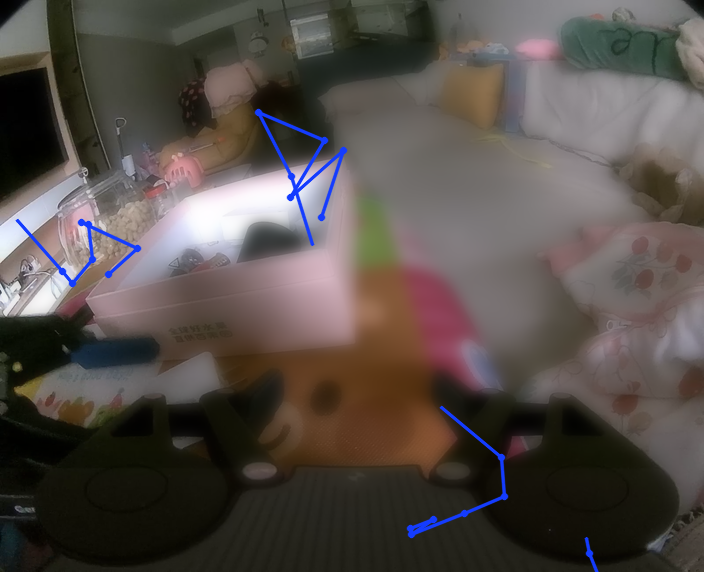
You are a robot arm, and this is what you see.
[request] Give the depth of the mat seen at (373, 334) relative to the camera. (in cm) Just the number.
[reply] 21.0
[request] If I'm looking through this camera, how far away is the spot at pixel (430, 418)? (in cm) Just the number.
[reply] 15.5
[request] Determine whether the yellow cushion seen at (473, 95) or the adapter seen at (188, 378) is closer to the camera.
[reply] adapter
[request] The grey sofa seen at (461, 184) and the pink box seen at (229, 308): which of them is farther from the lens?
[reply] grey sofa
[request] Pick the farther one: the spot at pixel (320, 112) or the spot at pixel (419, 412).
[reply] spot at pixel (320, 112)
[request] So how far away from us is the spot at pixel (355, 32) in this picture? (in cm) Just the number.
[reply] 179.4
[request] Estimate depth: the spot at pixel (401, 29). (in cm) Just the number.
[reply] 187.1
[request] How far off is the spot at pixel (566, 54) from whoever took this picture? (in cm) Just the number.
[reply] 55.1
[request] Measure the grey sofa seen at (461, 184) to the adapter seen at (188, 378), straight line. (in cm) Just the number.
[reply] 58.2
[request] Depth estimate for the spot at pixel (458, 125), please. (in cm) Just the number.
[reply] 110.3
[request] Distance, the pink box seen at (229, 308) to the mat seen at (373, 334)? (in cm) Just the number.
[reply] 9.1
